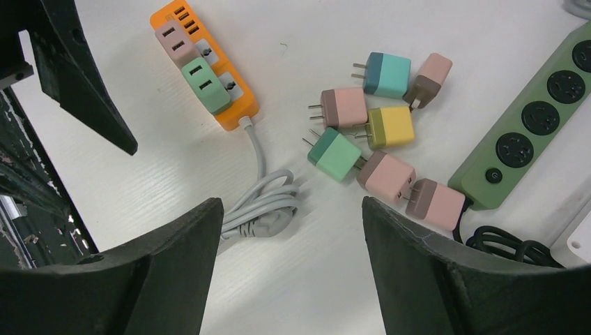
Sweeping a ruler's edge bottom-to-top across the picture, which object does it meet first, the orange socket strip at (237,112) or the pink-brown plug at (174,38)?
the orange socket strip
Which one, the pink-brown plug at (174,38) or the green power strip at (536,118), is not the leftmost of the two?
the green power strip
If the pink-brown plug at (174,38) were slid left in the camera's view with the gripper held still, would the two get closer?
no
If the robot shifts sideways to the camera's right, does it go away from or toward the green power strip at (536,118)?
toward
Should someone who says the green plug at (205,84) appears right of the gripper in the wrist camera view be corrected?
yes
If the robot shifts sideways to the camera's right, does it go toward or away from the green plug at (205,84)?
away from
